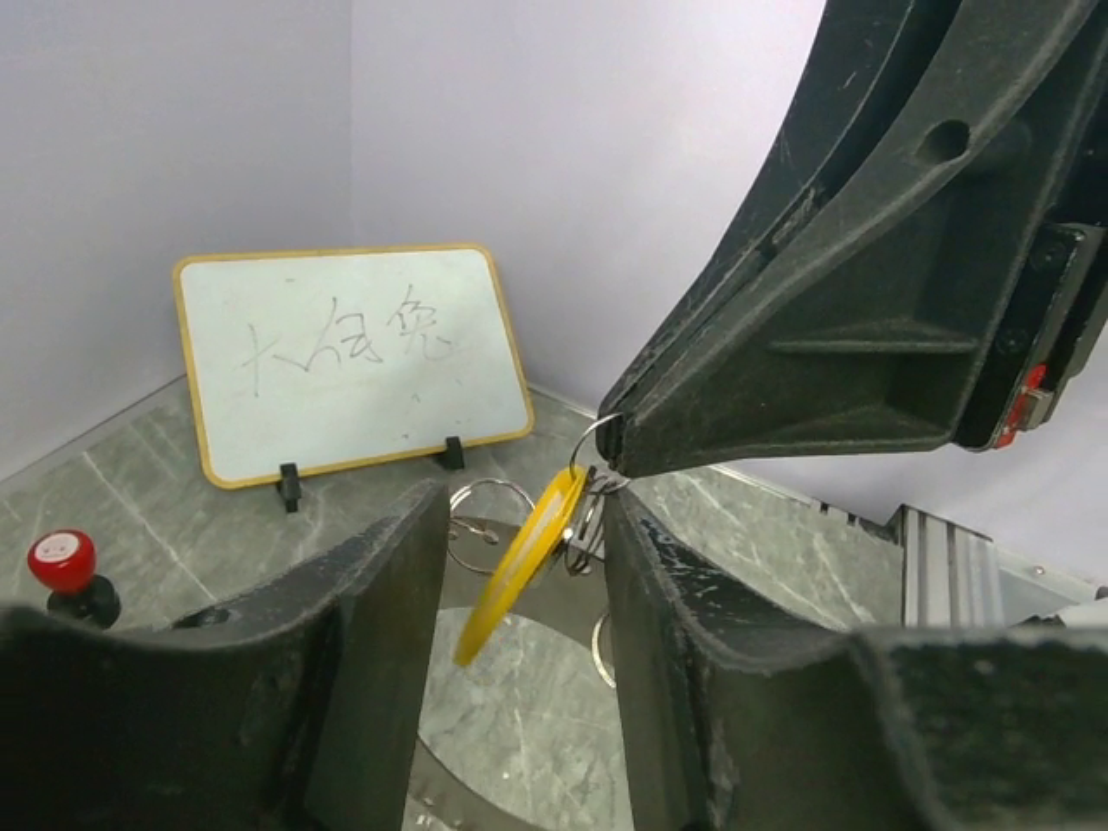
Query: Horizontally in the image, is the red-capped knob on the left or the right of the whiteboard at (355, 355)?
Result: left
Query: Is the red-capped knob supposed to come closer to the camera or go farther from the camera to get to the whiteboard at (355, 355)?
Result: farther
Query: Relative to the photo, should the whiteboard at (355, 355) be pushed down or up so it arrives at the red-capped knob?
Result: down
